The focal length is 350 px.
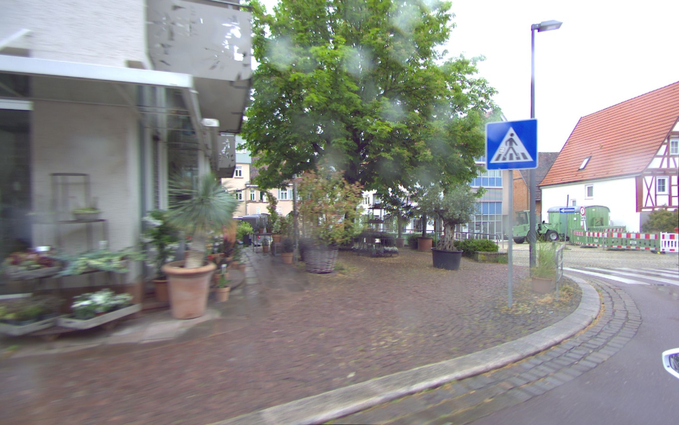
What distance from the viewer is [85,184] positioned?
427cm

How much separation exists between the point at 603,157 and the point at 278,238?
31194 millimetres

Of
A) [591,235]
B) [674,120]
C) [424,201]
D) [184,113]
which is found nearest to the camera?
[184,113]

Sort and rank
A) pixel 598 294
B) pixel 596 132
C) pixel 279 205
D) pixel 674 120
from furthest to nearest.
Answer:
pixel 279 205, pixel 596 132, pixel 674 120, pixel 598 294

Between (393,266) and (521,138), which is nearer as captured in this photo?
(521,138)

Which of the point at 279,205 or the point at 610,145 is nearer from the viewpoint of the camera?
the point at 610,145

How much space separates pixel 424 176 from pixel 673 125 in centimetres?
2465

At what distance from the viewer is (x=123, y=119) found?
4.42 m

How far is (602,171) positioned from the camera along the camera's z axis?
1124 inches

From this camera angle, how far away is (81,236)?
4.27 metres

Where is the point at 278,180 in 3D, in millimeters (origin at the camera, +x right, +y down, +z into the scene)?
(-2410, -1268, 13224)

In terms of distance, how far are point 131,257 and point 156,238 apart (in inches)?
24.0

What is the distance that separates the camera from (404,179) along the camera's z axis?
11.7m

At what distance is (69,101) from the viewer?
4.19 meters

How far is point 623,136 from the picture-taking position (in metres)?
29.0

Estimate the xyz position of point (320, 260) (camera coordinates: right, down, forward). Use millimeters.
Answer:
(-476, 942, 7580)

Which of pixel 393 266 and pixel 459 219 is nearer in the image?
pixel 393 266

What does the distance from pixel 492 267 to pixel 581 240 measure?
54.4 ft

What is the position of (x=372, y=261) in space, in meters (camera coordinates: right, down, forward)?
(0.88, 1.27, 9.88)

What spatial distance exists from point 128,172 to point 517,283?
737 centimetres

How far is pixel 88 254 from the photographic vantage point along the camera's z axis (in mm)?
3956

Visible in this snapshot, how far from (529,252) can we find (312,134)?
7436mm

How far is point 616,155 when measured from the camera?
28.3m
